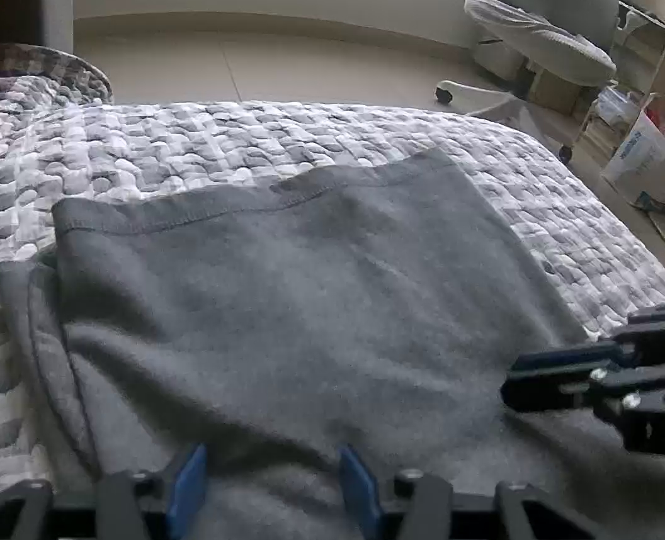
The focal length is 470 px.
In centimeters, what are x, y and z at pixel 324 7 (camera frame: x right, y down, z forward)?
(0.2, -125.5, 199.0)

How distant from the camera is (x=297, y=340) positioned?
19.6 centimetres

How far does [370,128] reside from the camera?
16.17 inches

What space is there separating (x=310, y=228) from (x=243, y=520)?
0.510ft

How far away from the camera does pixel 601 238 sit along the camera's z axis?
38.2cm

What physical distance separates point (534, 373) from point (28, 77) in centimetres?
55.7

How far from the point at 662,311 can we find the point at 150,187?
30.2 cm

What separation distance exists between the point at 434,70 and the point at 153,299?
215.7cm

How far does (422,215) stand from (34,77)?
459 millimetres

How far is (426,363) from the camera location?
0.683ft

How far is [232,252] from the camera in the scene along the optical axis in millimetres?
224

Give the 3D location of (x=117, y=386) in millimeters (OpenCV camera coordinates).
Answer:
(-83, 44, 164)

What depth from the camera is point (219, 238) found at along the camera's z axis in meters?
0.23

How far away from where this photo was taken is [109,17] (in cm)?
169.4

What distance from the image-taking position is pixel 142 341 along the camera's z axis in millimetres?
181

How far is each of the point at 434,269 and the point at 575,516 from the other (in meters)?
0.18

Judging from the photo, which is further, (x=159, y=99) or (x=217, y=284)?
(x=159, y=99)

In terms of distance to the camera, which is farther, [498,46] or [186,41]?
[498,46]

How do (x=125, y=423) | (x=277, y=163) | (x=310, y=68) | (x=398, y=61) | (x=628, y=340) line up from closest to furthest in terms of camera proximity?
(x=125, y=423) → (x=628, y=340) → (x=277, y=163) → (x=310, y=68) → (x=398, y=61)

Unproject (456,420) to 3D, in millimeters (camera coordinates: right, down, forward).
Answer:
(54, 62, 189)

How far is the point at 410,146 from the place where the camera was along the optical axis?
39.7 cm

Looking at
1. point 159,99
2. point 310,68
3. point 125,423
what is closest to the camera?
point 125,423

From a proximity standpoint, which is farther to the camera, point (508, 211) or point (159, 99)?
point (159, 99)
